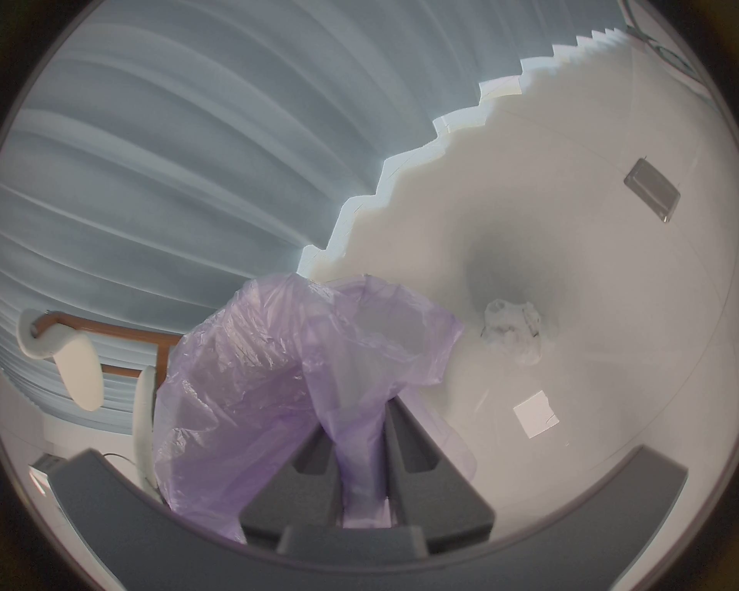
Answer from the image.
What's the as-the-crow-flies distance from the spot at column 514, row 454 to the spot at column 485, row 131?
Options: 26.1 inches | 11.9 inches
26.1 inches
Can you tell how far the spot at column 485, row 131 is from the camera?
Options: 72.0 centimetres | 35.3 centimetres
35.3 centimetres
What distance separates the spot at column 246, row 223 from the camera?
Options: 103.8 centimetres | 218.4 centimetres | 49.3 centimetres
49.3 centimetres
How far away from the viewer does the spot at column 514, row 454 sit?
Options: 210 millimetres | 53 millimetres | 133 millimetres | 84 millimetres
210 millimetres
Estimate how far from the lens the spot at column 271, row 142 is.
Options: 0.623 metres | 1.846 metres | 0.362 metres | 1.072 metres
0.362 metres
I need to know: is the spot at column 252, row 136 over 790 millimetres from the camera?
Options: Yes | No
No
